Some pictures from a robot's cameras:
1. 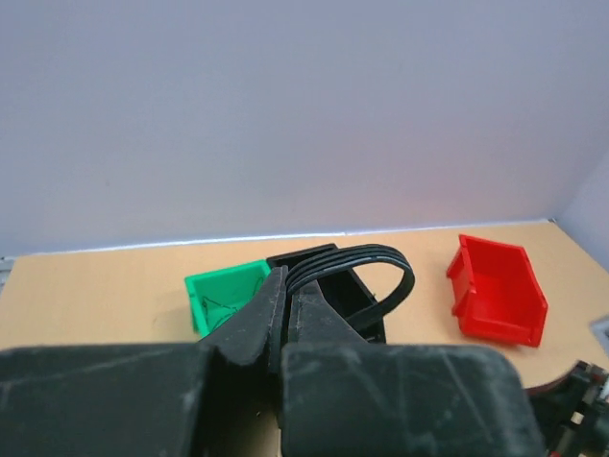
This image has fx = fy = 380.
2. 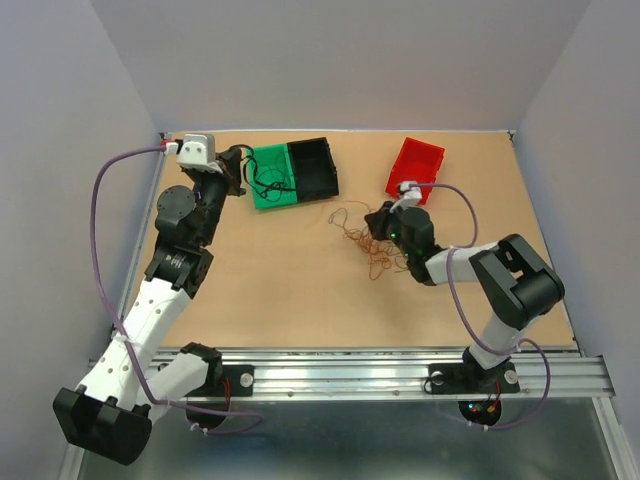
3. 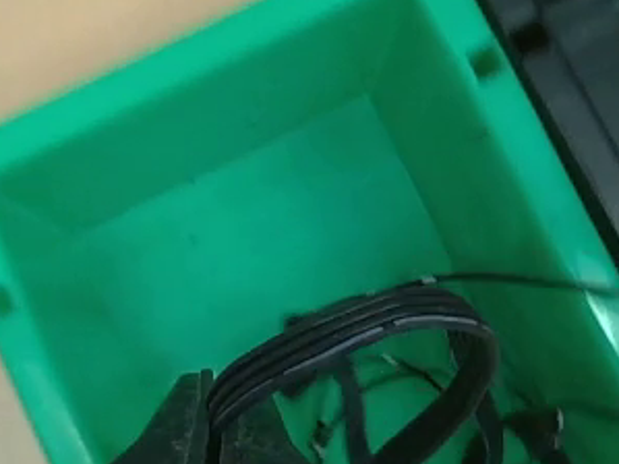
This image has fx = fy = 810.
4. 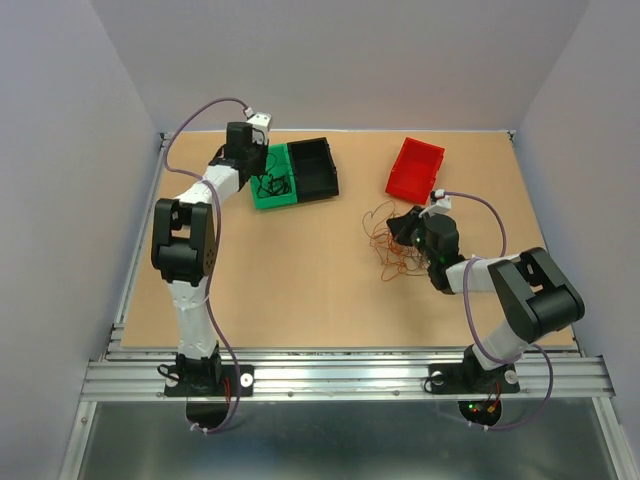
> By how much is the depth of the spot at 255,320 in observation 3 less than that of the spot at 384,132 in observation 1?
39.1 cm.
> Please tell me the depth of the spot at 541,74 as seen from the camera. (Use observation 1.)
61.8 cm.
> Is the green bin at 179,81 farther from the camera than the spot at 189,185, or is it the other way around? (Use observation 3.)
The spot at 189,185.
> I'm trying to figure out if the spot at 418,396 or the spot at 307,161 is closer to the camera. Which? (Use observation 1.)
The spot at 418,396.
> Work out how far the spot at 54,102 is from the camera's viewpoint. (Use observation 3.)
16.7 cm.
